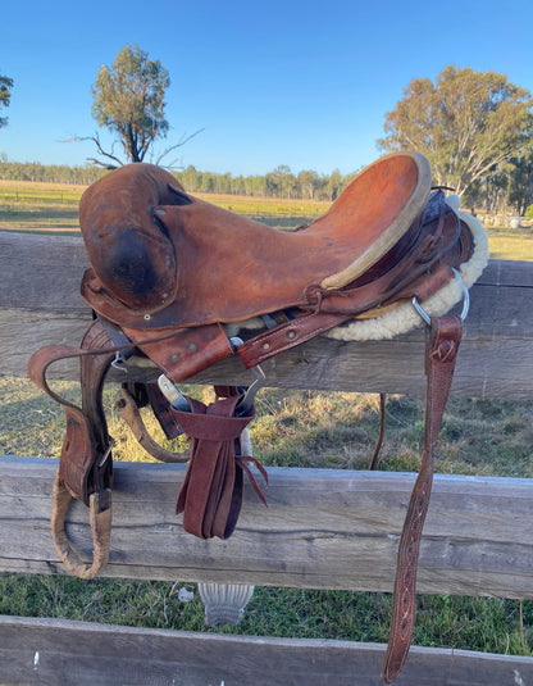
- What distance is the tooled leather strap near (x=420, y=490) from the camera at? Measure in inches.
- approx. 32.8 inches
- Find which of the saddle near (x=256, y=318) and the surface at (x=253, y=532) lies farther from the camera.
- the surface at (x=253, y=532)
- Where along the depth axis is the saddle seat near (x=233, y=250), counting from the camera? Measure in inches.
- approx. 33.2 inches
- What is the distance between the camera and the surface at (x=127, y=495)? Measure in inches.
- approx. 38.8 inches
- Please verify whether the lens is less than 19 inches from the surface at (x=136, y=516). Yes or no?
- no
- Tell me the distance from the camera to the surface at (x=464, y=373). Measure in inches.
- approx. 37.6 inches
